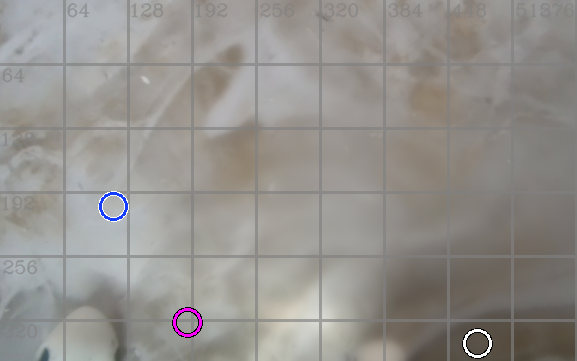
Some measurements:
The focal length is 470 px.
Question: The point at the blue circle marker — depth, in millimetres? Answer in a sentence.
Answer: From the viewpoint of this photo, the point at the blue circle marker is 132 millimetres away.

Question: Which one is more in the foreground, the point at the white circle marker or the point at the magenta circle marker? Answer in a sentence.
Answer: Looking at the point at the white circle marker and the point at the magenta circle marker, what sits nearer the lens is the point at the white circle marker.

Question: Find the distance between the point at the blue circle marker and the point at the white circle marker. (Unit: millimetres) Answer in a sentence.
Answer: The point at the blue circle marker and the point at the white circle marker sit about 94 millimetres from each other.

